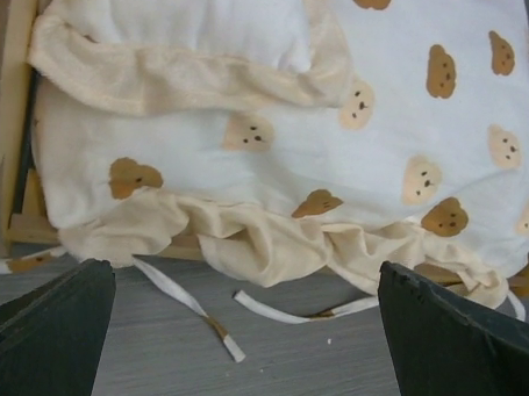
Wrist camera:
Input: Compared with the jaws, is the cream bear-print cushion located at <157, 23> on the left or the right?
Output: left
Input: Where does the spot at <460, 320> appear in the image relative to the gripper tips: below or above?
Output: below
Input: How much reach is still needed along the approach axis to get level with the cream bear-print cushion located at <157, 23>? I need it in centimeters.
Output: 14.1 cm
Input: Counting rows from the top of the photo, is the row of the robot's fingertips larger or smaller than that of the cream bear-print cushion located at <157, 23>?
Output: larger
